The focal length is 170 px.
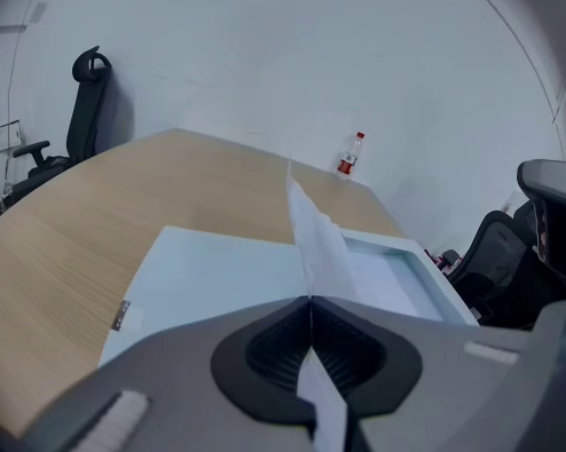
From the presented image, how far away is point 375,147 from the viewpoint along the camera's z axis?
0.693m

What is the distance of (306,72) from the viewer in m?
0.536

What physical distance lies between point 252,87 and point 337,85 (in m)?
0.351

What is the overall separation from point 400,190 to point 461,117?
0.550 meters

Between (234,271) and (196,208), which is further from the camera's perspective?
(196,208)

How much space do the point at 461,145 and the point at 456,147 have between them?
3.9 cm

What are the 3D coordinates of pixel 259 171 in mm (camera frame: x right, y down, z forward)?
(-80, -180, 554)

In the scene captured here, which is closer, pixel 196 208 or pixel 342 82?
pixel 196 208

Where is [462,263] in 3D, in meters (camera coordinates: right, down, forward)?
(0.789, 0.192, 0.526)

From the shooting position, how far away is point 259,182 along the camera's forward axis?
491 mm

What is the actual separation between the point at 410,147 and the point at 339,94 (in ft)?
1.465

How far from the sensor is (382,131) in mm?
643

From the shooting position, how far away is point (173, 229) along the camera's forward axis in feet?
0.883

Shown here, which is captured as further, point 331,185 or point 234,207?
point 331,185

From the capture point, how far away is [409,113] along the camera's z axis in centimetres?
57.1

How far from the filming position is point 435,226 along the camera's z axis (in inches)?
36.86

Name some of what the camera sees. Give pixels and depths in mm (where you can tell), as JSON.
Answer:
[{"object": "folder", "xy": [213, 278], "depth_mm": 227}, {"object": "bottle", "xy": [350, 155], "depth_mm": 679}, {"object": "sheet", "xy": [319, 245]}]

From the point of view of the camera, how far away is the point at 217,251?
26.2 cm
